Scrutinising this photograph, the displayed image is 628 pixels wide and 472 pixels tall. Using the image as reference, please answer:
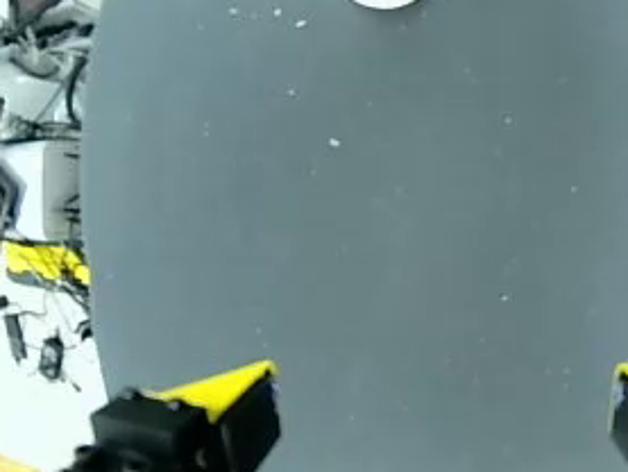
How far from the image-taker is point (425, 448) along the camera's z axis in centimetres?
33.5

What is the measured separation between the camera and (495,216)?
306mm

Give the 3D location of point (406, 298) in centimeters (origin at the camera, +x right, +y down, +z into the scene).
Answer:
(6.4, 4.4, 32.8)

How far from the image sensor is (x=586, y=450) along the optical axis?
30.0 centimetres

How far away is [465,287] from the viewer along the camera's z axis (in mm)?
315

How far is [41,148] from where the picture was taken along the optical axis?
98.6 cm

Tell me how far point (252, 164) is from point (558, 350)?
0.858 ft

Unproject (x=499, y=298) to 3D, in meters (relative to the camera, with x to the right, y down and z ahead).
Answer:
(0.126, 0.045, 0.309)

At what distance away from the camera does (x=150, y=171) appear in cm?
38.0

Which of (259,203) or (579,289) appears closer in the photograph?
(579,289)

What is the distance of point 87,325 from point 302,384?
124.0 cm

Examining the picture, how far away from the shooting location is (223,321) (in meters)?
0.370

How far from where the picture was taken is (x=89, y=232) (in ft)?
1.331

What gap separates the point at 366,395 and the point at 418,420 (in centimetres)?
4.3

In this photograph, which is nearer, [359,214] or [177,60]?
[359,214]

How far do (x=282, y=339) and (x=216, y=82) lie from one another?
202 millimetres

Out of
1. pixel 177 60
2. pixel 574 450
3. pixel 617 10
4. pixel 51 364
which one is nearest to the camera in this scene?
pixel 617 10

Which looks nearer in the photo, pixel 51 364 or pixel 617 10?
pixel 617 10

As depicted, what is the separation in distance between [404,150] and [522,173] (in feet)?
0.273

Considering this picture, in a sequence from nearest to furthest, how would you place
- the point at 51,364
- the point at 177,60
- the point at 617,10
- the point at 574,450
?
the point at 617,10 < the point at 574,450 < the point at 177,60 < the point at 51,364

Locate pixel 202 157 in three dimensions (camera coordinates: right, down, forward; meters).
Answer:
(-0.089, -0.059, 0.364)

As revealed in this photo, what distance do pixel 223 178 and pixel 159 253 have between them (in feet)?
0.281

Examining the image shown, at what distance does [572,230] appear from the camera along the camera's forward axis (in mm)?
291
